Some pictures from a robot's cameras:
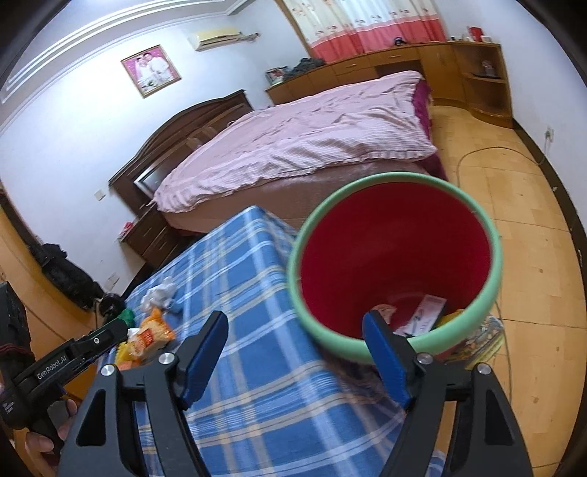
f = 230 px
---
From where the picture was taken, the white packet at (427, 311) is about 13.7 inches away.
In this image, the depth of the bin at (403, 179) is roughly 10.6 inches.
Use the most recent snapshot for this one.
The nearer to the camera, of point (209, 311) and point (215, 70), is point (209, 311).
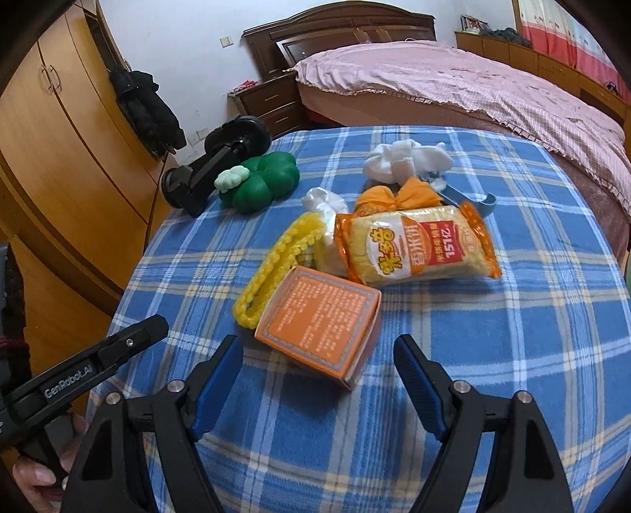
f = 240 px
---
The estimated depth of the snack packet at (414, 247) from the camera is 4.8 inches.
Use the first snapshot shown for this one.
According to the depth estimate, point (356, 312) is 14.9 inches from the camera.
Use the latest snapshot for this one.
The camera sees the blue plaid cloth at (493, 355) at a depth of 4.3 inches.
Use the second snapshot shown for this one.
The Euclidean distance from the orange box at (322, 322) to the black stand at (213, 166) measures 9.8 inches.
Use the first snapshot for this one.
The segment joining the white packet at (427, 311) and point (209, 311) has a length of 14.5 inches.
